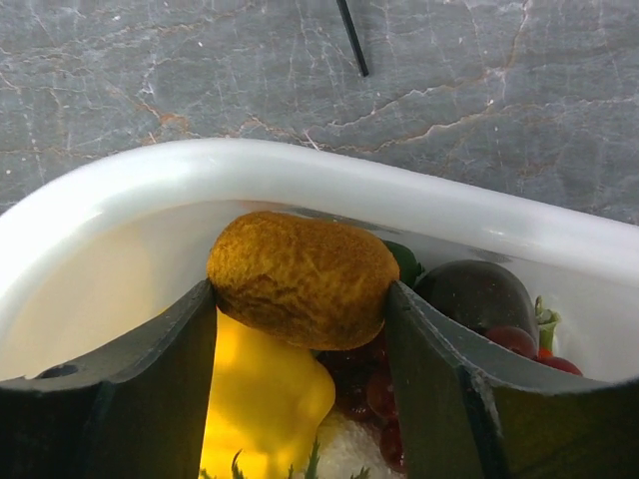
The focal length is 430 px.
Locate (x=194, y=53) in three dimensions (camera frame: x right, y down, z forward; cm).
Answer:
(-7.0, -10.4, 23.9)

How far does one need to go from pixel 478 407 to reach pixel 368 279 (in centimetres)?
6.8

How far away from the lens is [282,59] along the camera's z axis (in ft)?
0.777

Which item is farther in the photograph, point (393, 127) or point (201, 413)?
point (393, 127)

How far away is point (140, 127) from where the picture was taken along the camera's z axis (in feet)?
0.801

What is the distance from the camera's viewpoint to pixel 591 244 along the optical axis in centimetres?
10.3

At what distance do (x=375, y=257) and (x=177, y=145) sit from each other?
0.069m

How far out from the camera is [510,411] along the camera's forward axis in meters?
0.057

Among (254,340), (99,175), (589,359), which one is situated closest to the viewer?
(99,175)

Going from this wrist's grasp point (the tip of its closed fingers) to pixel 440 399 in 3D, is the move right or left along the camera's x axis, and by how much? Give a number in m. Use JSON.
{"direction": "right", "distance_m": 0.030}

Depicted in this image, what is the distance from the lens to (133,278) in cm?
14.5

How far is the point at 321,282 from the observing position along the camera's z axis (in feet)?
0.422

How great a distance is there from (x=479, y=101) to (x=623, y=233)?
0.496 ft

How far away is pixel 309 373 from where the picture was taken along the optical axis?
0.160m

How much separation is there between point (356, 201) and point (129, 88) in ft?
0.643

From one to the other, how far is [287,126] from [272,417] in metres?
0.156

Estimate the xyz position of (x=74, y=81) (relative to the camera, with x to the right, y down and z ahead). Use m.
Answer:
(-0.141, -0.091, 0.243)

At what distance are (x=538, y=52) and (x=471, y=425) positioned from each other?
0.743ft

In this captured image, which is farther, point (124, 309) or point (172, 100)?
point (172, 100)

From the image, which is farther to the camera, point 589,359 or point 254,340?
point 589,359

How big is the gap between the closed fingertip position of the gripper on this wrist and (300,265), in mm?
22

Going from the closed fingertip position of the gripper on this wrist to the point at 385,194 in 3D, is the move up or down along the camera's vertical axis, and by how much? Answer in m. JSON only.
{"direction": "up", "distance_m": 0.028}

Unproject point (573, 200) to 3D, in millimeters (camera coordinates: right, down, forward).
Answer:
(139, -21, 238)

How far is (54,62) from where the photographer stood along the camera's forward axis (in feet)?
0.795

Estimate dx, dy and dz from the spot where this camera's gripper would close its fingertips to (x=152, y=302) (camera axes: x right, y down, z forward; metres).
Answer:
(-0.062, 0.008, 0.023)

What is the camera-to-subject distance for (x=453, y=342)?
0.092 metres

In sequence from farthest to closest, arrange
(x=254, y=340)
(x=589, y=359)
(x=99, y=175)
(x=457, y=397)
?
(x=589, y=359), (x=254, y=340), (x=99, y=175), (x=457, y=397)
